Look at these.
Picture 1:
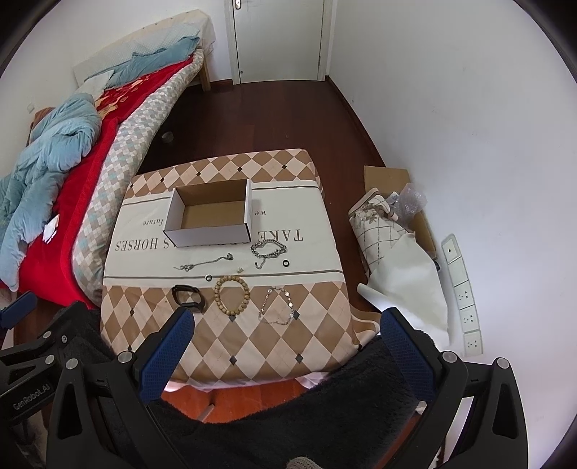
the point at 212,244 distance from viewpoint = 46.7 centimeters.
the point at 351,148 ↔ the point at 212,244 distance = 119.0 centimeters.
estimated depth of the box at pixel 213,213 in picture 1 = 50.3 centimeters.
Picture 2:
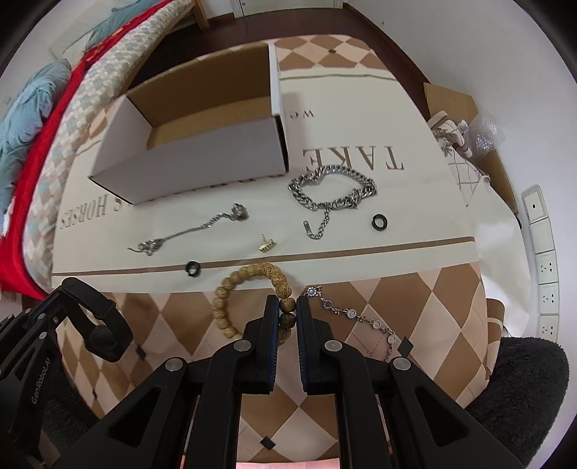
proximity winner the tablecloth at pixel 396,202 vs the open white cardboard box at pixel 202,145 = The open white cardboard box.
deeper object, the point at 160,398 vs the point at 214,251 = The point at 214,251.
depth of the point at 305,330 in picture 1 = 39.0 centimeters.
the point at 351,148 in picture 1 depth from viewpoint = 129.9 centimeters.
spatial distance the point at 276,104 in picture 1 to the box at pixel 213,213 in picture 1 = 149.6 centimeters.
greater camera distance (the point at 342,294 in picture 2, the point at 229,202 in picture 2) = The point at 229,202 in picture 2.
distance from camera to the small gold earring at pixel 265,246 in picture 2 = 17.6 centimeters.
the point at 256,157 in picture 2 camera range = 16.3 centimeters.
